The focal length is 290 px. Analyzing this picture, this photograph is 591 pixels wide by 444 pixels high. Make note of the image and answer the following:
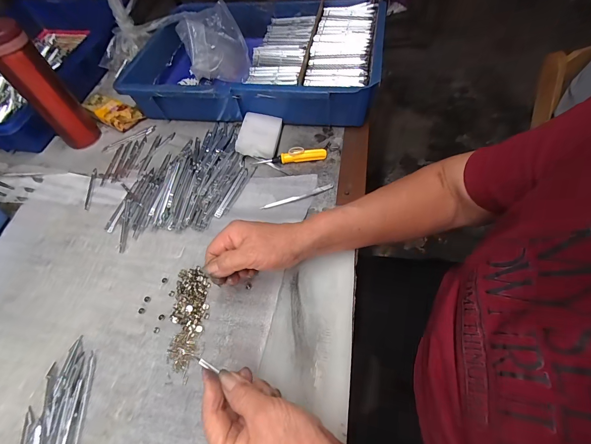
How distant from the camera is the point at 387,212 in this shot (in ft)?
1.034

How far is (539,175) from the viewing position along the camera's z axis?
0.223 m

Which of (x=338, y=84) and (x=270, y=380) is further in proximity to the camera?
(x=338, y=84)

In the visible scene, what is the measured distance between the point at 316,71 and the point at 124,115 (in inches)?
13.19

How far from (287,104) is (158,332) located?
0.354m

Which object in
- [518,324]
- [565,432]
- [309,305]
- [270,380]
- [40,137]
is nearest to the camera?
[565,432]

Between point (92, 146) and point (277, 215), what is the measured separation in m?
0.365

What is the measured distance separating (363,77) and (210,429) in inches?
18.02

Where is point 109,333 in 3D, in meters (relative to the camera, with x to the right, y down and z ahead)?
(-0.215, 0.128, 0.339)

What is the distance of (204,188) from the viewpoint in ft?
1.382

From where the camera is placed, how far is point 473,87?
135.2cm

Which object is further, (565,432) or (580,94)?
(580,94)

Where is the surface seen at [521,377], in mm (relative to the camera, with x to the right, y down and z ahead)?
(165, 113, 215)

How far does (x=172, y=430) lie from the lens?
285 mm

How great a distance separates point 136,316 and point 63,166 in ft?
1.034

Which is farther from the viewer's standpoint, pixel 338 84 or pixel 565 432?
pixel 338 84

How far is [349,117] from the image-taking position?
0.461 meters

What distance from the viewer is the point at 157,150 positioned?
494mm

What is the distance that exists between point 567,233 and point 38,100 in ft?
2.093

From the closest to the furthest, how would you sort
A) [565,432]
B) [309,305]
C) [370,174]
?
[565,432], [309,305], [370,174]

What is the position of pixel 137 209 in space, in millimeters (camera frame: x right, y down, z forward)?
(-226, -17, 419)

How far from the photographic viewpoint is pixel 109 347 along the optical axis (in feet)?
1.084

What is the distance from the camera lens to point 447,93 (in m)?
1.370
